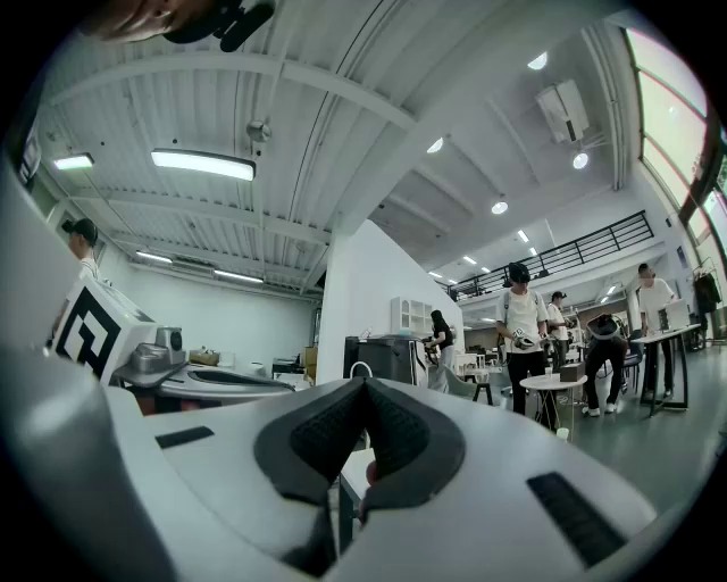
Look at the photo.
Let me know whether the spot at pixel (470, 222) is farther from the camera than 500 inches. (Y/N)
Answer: N
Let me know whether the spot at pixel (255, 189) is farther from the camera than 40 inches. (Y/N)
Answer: Y
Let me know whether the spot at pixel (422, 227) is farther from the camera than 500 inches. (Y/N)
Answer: N
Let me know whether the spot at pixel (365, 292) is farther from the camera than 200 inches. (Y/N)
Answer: N
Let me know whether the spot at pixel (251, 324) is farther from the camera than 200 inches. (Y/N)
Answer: N
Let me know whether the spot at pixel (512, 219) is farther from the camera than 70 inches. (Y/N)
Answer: Y
